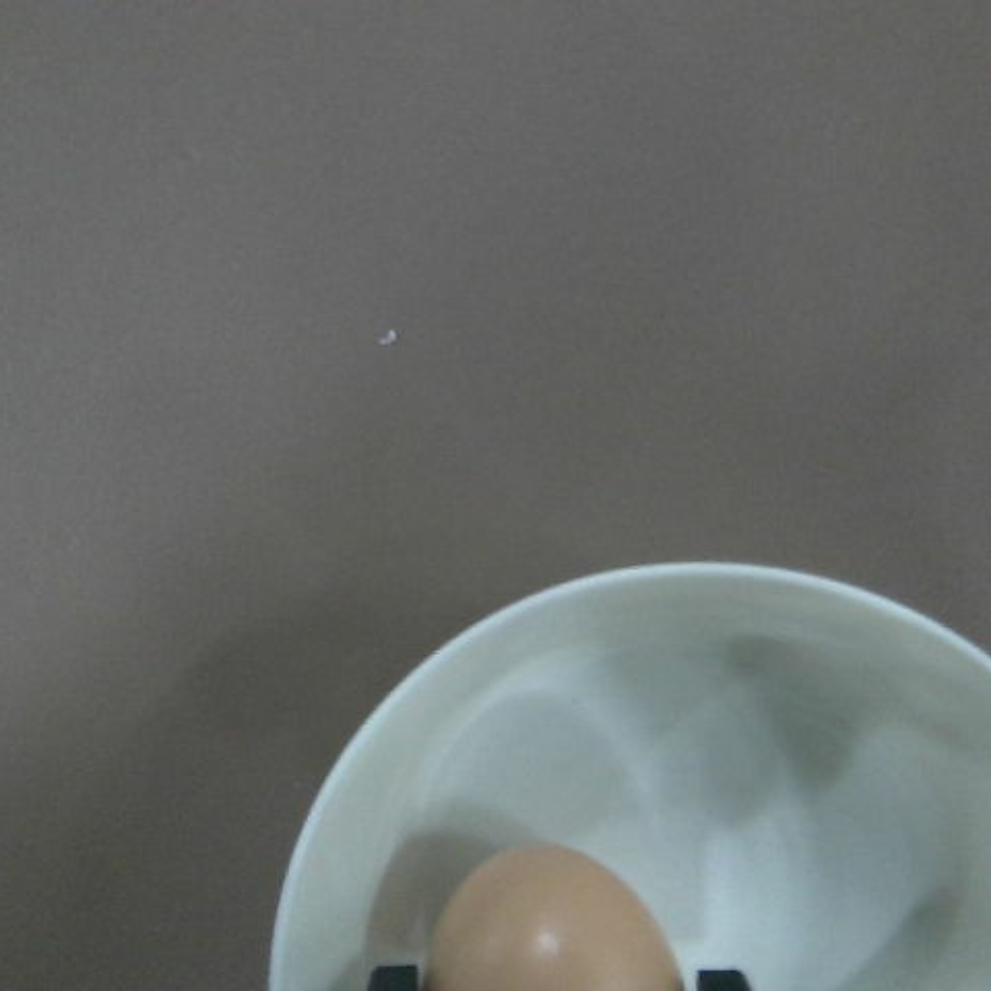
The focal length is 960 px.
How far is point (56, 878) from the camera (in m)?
0.18
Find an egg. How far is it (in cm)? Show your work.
Location: (537, 919)
Edges: (438, 917), (653, 917)
Apparent size = 653 - 438 = 215 px
Real size: about 3.5 cm
Distance = focal length * real size / apparent size = 960 * 3.5 / 215 = 15.6 cm
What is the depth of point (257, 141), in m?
0.18
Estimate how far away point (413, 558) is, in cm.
17.8
